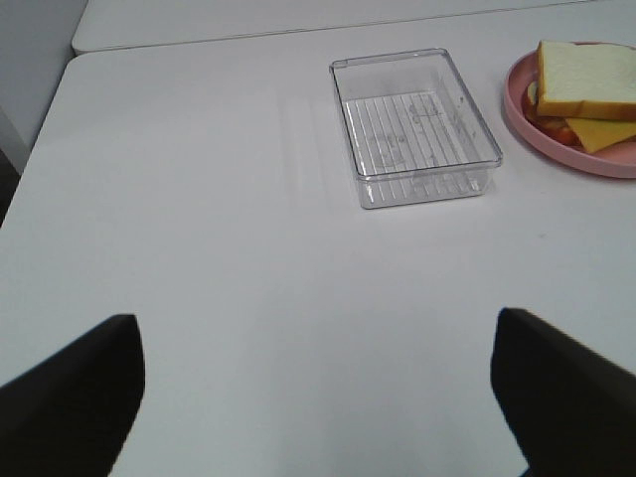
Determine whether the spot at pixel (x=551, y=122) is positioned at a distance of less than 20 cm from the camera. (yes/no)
No.
